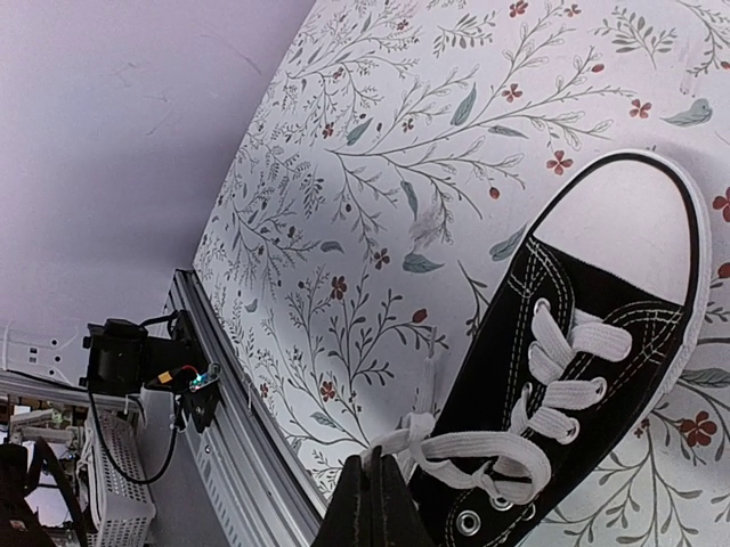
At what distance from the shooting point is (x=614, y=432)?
0.370 ft

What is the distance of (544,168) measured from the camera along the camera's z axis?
7.47 inches

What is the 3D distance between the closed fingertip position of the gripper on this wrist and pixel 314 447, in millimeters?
199

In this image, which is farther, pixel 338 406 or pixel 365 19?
pixel 365 19

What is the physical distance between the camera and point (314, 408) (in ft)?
0.923

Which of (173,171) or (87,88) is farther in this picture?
(173,171)

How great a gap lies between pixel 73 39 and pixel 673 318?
2.282 feet

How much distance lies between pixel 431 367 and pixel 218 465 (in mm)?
302

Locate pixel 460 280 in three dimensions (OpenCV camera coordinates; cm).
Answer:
(5.3, 0.5, 21.5)

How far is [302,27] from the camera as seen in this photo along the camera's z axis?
497 millimetres

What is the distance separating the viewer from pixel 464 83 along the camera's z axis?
24.4 centimetres

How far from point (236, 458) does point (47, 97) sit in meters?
0.563

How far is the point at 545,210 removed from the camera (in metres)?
0.154

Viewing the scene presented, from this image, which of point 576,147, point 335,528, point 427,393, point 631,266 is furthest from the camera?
point 427,393

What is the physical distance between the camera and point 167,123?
52.9 centimetres

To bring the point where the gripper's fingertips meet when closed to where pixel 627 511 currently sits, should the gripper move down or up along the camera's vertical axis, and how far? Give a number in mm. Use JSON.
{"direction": "down", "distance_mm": 51}

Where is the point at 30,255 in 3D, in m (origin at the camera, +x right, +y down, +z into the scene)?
(-0.556, -0.026, 0.475)

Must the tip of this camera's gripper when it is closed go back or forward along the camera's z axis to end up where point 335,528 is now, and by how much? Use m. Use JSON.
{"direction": "back", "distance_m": 0.032}

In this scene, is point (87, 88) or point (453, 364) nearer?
point (453, 364)

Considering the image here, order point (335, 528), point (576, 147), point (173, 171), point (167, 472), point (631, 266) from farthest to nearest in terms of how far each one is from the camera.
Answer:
point (173, 171)
point (167, 472)
point (576, 147)
point (631, 266)
point (335, 528)

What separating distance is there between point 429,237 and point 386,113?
12.6 cm

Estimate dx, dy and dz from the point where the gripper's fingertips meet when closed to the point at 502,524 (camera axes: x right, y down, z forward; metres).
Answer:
(0.047, 0.038, 0.019)

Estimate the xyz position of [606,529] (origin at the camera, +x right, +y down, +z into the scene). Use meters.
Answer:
(0.106, 0.114, 0.122)

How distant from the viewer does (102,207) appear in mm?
523

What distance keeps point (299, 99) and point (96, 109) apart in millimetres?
330

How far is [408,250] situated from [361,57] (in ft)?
0.747

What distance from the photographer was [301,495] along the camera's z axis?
0.881 feet
